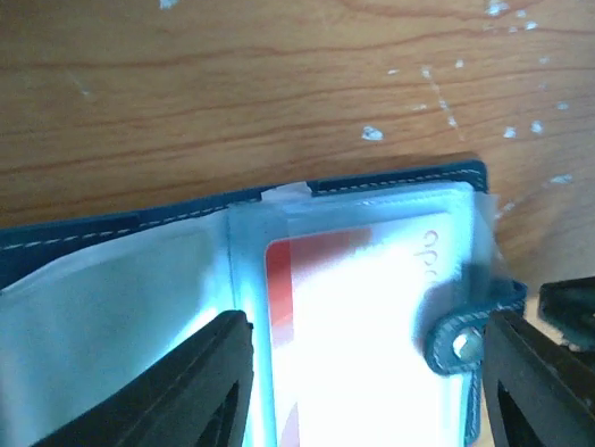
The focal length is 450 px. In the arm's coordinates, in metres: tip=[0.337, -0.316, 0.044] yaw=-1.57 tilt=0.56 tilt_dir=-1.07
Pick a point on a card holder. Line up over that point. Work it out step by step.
Card holder: at (97, 287)
Spot straight below the gripper: (328, 302)
Error right in the image ≈ -0.050 m
Error up in the image ≈ 0.013 m
Image right, in the arm's axes = (cos(yaw), sin(yaw)) = (cos(-1.57), sin(-1.57)) = (0.001, -1.000)
Image up, in the arm's axes = (-sin(yaw), cos(yaw)) = (1.000, 0.001)
Move = error right × image right + error up × image up = -0.050 × (0.001, -1.000) + 0.013 × (1.000, 0.001) = (0.013, 0.050) m
Target = tip + move = (0.337, -0.316) + (0.013, 0.050) = (0.350, -0.266) m
Distance to move = √(0.013² + 0.050²) = 0.052 m
Already lined up (within 0.02 m)? 0.052 ≥ 0.02, so no
